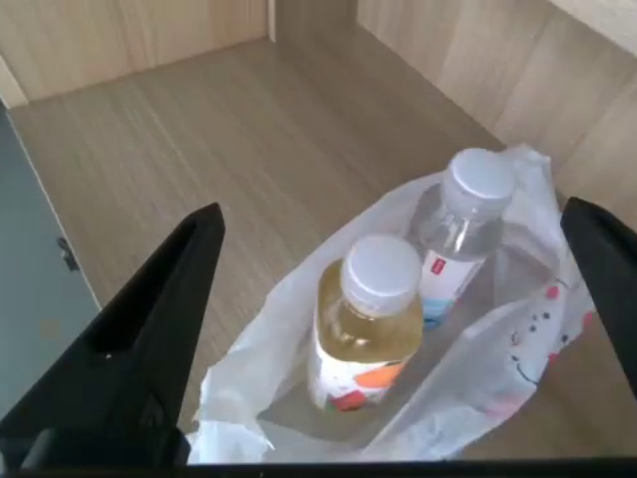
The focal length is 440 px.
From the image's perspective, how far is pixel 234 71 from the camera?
0.571m

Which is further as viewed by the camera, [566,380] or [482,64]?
[482,64]

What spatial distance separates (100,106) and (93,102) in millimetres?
11

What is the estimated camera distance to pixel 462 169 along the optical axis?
0.837 feet

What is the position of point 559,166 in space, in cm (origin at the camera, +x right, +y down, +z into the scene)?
(26.2, -7.9, 44.6)

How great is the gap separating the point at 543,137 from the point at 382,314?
342 millimetres

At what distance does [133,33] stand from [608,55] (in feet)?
1.661

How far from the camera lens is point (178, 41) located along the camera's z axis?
0.558 m

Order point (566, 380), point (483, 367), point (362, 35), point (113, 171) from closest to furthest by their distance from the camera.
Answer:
point (483, 367)
point (566, 380)
point (113, 171)
point (362, 35)

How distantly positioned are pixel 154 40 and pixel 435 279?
0.462 metres

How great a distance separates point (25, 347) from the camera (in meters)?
1.031

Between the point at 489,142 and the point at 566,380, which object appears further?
the point at 489,142

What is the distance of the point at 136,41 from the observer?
1.739 feet

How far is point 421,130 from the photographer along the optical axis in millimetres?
521

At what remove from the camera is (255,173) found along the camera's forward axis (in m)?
0.475

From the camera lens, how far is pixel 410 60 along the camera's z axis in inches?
21.81

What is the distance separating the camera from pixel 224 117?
52.1 centimetres

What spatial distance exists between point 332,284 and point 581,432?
27.0 cm

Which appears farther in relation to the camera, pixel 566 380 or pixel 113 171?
pixel 113 171

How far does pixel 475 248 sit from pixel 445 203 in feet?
0.131

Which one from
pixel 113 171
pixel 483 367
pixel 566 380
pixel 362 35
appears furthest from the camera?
pixel 362 35

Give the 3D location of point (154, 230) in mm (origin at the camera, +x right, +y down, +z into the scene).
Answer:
(-156, -9, 428)

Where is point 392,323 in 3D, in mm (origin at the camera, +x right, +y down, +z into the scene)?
(41, 46, 235)
